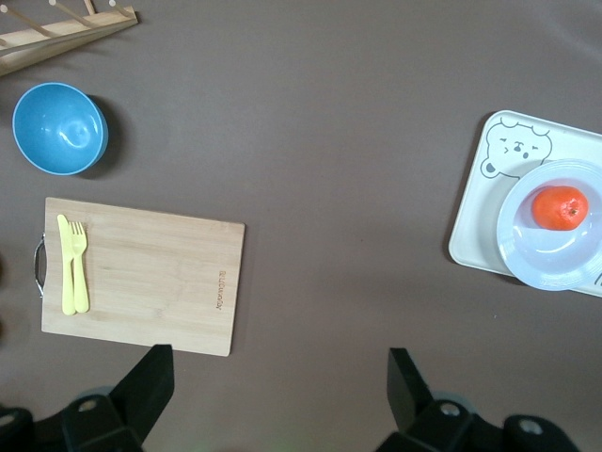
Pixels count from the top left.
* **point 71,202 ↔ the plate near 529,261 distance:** 78.6 cm
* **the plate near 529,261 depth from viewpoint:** 63.1 cm
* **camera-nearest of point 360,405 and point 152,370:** point 152,370
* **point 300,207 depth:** 61.9 cm
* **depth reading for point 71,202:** 59.9 cm
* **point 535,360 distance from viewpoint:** 66.8 cm
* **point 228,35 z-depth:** 57.4 cm
